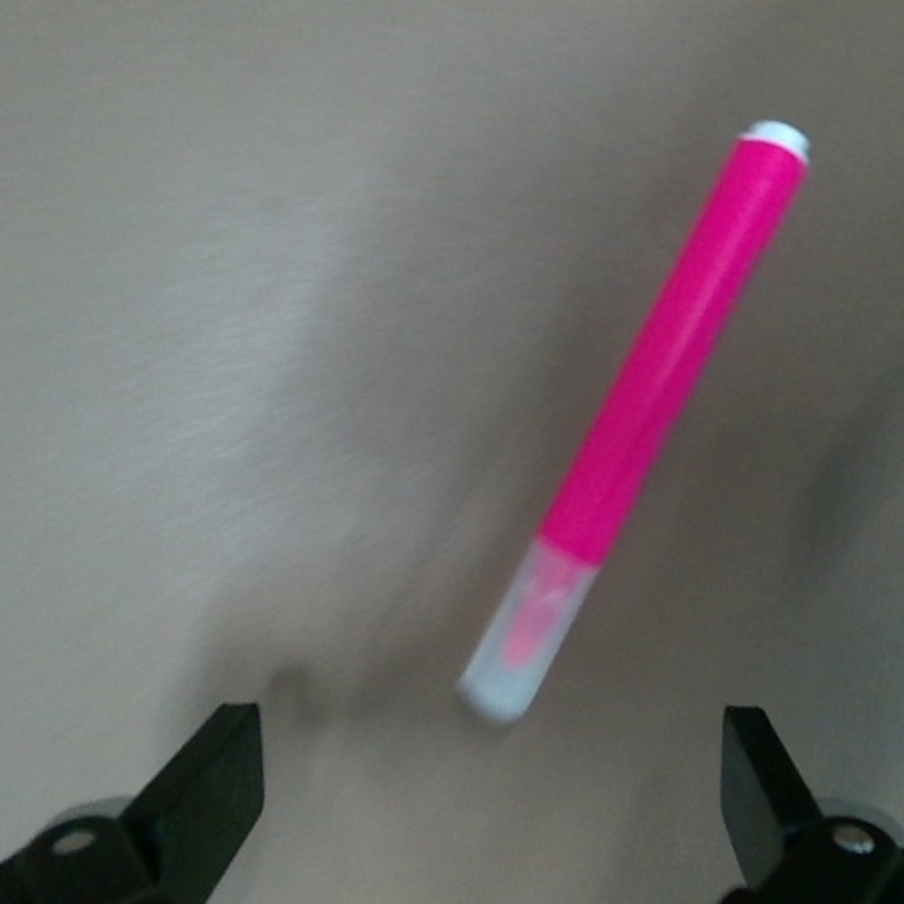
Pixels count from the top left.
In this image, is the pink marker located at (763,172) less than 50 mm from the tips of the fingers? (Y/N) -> N.
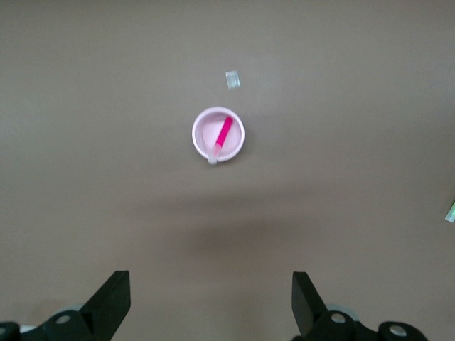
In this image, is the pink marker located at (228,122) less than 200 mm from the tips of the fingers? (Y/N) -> N.
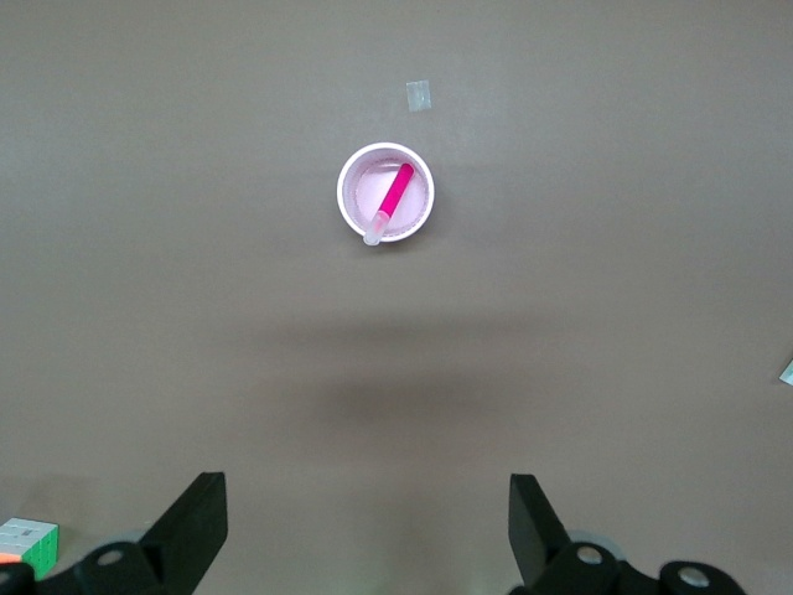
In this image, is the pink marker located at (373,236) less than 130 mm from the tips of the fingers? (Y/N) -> N.
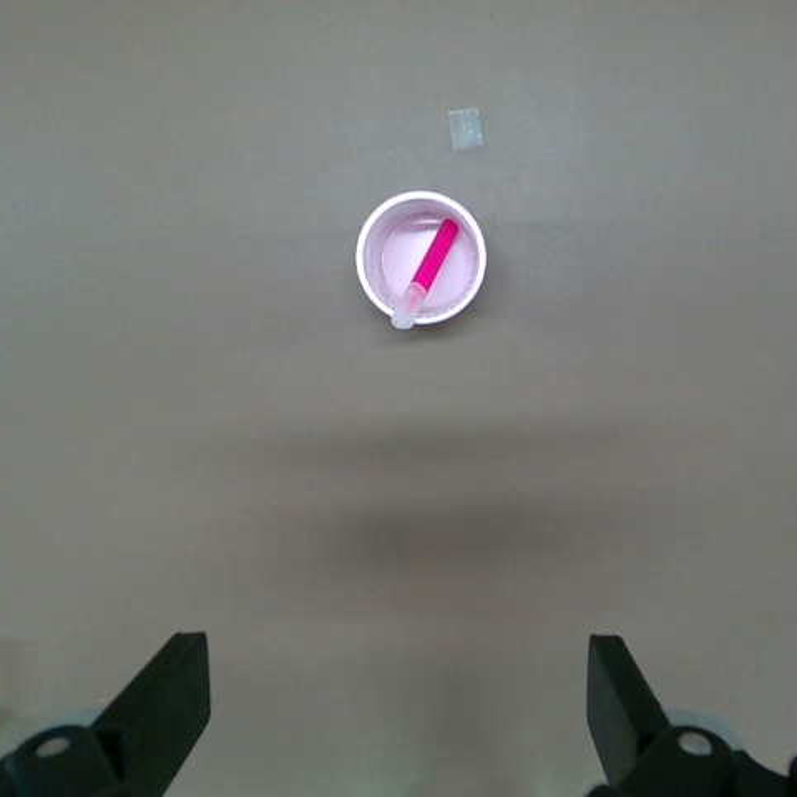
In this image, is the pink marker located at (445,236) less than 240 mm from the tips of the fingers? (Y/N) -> N.
